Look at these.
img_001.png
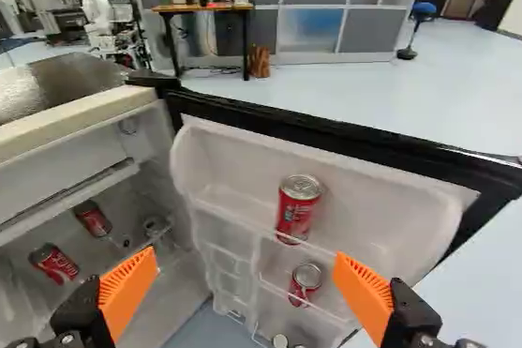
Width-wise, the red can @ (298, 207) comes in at 1.9 inches.
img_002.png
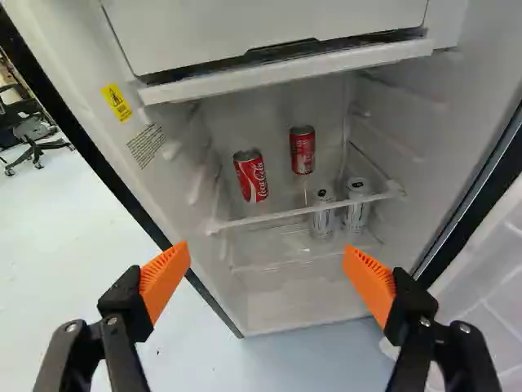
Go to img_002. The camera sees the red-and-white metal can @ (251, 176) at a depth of 15.1 inches.
